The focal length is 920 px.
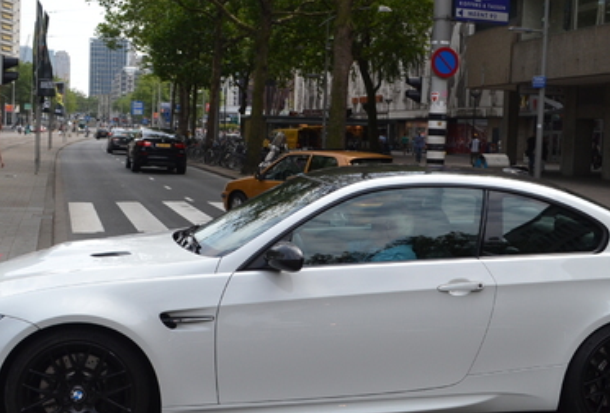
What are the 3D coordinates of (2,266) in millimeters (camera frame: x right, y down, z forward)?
(-1584, 317, 4838)

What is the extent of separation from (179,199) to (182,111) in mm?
43634

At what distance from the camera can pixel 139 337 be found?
4.14 metres

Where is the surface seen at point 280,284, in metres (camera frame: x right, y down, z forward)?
(-0.11, 0.37, 4.28)

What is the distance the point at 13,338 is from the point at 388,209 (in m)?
1.88

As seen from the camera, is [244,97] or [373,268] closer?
[373,268]

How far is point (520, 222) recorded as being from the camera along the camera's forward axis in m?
4.73

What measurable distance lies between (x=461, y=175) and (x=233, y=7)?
3842 cm

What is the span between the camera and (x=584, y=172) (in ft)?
123

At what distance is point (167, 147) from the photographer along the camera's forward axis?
1271 inches

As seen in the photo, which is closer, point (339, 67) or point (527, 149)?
point (339, 67)

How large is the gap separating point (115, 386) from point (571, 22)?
29639 mm

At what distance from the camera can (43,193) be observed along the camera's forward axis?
20578mm

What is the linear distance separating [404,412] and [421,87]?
17.9 metres

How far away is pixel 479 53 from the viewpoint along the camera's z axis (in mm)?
38082

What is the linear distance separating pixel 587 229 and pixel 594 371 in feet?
2.42

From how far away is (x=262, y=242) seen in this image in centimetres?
437

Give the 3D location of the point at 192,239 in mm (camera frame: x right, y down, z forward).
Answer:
(-623, 181, 5080)

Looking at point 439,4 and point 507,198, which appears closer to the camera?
point 507,198

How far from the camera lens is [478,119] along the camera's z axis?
53525 millimetres

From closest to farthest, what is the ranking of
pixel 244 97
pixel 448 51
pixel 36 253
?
pixel 36 253 → pixel 448 51 → pixel 244 97

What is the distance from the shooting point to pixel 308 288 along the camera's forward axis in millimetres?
4285

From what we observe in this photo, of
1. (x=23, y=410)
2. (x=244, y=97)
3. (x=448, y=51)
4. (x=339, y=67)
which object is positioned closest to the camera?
(x=23, y=410)
